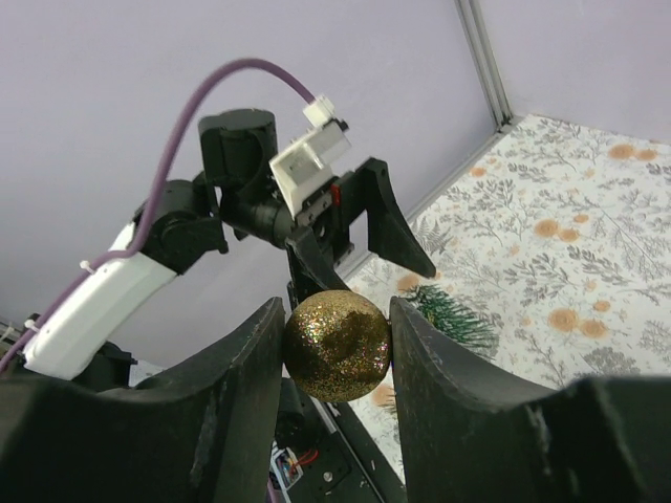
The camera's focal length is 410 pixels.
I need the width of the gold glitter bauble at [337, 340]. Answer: Roughly 25 millimeters
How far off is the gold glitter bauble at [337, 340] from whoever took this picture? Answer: Roughly 125 millimeters
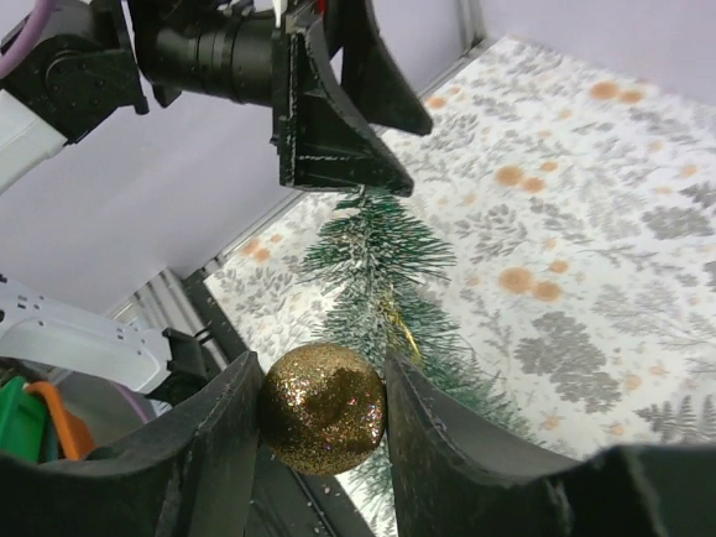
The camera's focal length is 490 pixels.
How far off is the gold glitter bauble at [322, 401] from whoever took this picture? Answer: Roughly 127 millimeters
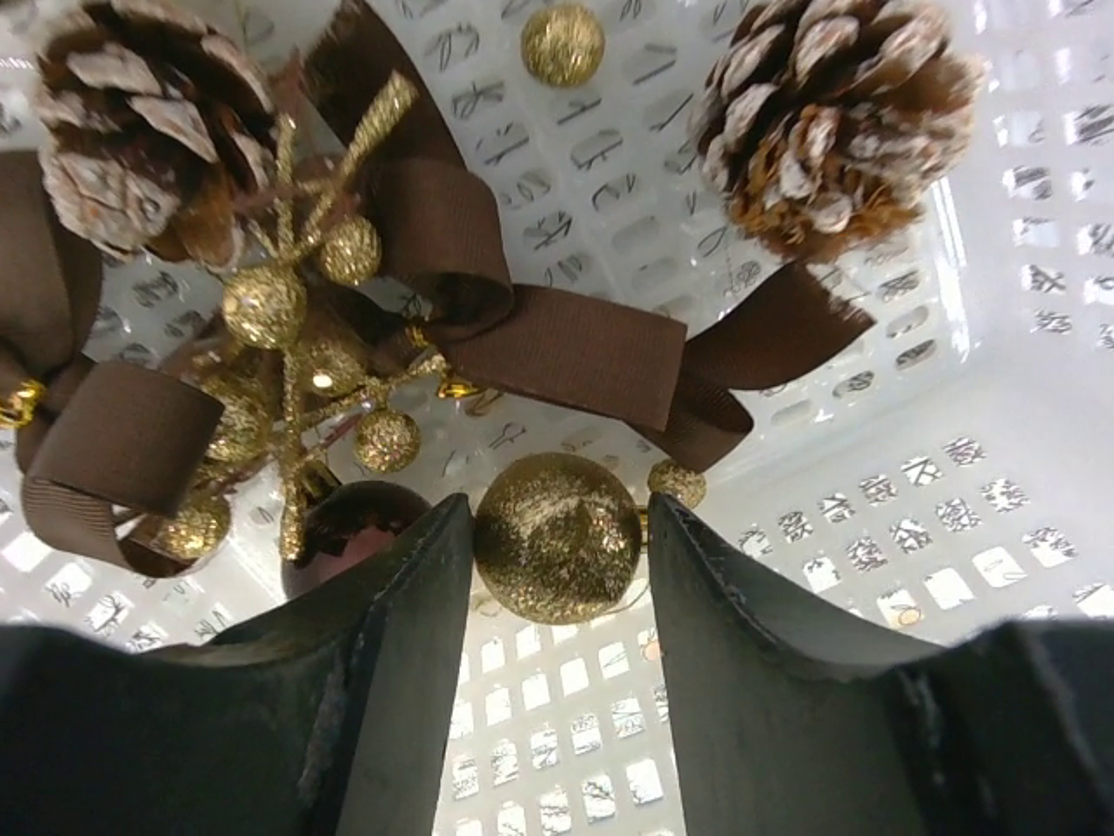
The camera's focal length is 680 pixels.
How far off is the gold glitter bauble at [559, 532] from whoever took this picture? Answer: Roughly 131 millimeters
